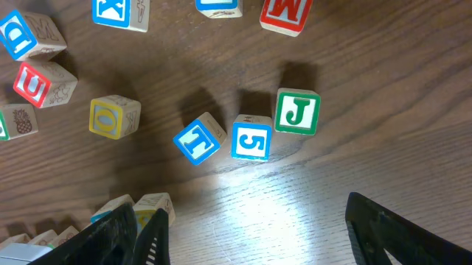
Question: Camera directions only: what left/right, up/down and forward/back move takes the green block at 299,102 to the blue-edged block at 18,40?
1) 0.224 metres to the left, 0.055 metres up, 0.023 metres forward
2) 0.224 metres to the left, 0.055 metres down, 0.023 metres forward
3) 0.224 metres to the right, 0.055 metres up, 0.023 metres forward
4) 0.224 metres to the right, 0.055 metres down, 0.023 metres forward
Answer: 1

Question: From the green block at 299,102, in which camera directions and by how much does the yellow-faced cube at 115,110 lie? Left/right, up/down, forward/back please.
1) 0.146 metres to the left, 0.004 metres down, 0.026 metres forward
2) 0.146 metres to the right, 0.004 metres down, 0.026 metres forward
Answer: 1

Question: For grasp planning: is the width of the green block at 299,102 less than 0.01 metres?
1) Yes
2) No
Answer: 2

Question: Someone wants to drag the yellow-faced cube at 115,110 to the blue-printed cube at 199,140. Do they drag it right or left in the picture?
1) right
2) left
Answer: 1

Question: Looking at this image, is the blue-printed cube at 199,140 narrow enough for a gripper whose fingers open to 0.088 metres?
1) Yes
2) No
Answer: 1

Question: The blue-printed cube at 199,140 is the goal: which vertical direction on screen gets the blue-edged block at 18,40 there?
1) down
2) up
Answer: 1

